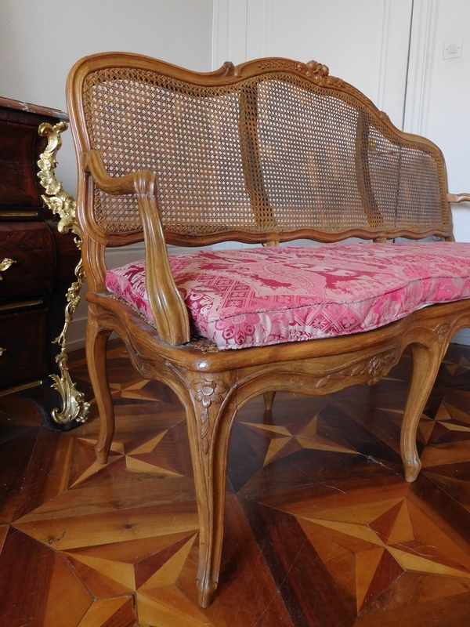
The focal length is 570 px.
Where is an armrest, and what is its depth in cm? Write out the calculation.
Position in the image: (153, 248)
Opposite edges: (99, 150), (183, 343)
Apparent span = √((183 − 99)² + (343 − 150)²) = 210 px
Physical span ≈ 34.8 cm
Distance = focal length × physical span ÷ apparent span = 570 × 34.8 ÷ 210 = 94.5 cm
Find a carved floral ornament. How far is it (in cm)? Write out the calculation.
Position in the image: (364, 369)
Opposite edges: (316, 385), (398, 356)
Apparent span = √((398 − 316)² + (385 − 356)²) = 87 px
Physical span ≈ 17.0 cm
Distance = focal length × physical span ÷ apparent span = 570 × 17.0 ÷ 87 = 111.4 cm
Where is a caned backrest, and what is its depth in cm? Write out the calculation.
Position in the image: (253, 154)
Opposite edges: (71, 116), (444, 188)
Apparent span = √((444 − 71)² + (188 − 116)²) = 380 px
Physical span ≈ 111.5 cm
Distance = focal length × physical span ÷ apparent span = 570 × 111.5 ÷ 380 = 167.2 cm
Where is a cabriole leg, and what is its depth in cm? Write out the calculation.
Position in the image: (210, 473)
Opposite edges: (207, 607), (210, 378)
Apparent span = √((210 − 207)² + (607 − 378)²) = 229 px
Physical span ≈ 38.1 cm
Distance = focal length × physical span ÷ apparent span = 570 × 38.1 ÷ 229 = 94.8 cm
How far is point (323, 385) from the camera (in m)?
1.05
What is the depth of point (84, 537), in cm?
117.0
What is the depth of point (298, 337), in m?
0.99
